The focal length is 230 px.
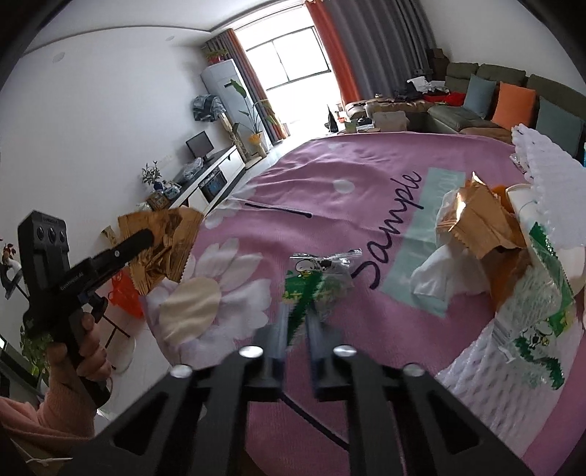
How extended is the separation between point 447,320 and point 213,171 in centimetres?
267.9

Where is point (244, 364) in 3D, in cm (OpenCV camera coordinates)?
(-1.8, 4.5, 7.0)

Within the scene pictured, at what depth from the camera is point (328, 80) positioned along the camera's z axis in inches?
121.09

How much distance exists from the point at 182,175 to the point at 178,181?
0.081 m

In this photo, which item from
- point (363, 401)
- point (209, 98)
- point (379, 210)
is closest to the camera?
point (363, 401)

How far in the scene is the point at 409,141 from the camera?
30.9 centimetres

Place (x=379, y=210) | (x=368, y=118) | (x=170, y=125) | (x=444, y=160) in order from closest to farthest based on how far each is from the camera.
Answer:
(x=379, y=210)
(x=444, y=160)
(x=368, y=118)
(x=170, y=125)

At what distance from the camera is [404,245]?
0.532 ft

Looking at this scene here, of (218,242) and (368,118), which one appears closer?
(218,242)

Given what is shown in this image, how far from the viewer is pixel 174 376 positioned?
6.3 cm

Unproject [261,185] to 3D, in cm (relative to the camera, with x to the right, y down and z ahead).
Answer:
(-5.0, -8.2, 34.4)

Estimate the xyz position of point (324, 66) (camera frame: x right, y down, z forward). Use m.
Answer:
(0.513, -2.853, 2.918)

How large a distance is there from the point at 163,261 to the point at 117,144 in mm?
2435

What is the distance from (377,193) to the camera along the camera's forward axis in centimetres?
22.7

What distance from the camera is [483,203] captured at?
98 millimetres

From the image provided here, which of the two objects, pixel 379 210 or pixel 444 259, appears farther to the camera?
pixel 379 210

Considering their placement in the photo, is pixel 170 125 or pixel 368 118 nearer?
pixel 368 118

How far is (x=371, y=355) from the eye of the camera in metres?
0.110

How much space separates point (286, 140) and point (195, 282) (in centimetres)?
386.2

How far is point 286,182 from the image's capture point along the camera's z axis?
31.8cm

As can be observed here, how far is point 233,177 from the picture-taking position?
2814mm

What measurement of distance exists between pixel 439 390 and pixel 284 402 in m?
0.089
